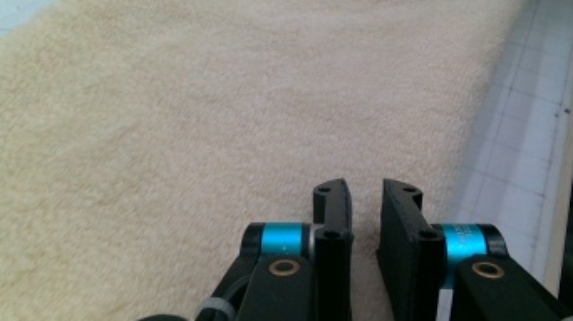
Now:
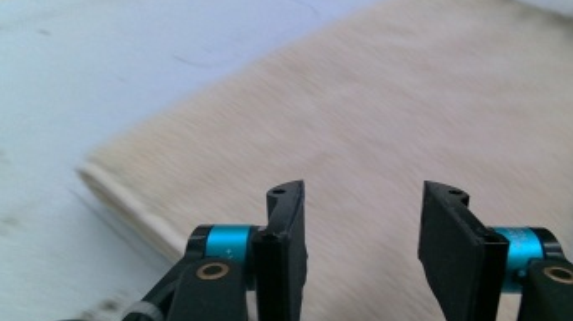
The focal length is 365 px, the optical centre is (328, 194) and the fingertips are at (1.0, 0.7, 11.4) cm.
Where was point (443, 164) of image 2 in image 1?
[293, 116]
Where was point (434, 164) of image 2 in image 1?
[283, 118]
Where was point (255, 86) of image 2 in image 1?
[40, 46]
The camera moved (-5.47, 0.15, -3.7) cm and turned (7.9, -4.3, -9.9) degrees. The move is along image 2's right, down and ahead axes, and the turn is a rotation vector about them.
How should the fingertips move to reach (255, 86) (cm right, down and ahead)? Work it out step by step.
Same point in image 1: (40, 46)
Lens distortion: small
Without the rotation = (40, 46) rotated by (-7.9, 4.3, 9.9) degrees = (117, 68)
Shift in x = 117 − 255 = -138 px
Pixels from centre = 117 − 328 = -211 px
Depth = (focal length × move right − pixels from centre × move ahead) ÷ shift = (365 × (-5.47) − (-211) × (-3.7)) ÷ (-138) = (-1996.55 − 780.7) ÷ (-138) = -2777.25 ÷ (-138) = 20.1 cm
Right of the camera = (x − centre x) × depth ÷ focal length = (255 − 328) × 20.1 ÷ 365 = -4.0 cm
Down from the camera = (y − centre y) × depth ÷ focal length = (86 − 194) × 20.1 ÷ 365 = -5.9 cm
Offset = (right, down, depth) − fingertips = (-4.0, -5.9, 20.1) − (1.0, 0.7, 11.4) = (-5.0, -6.6, 8.7) cm
Would the fingertips close on that exact spot? no
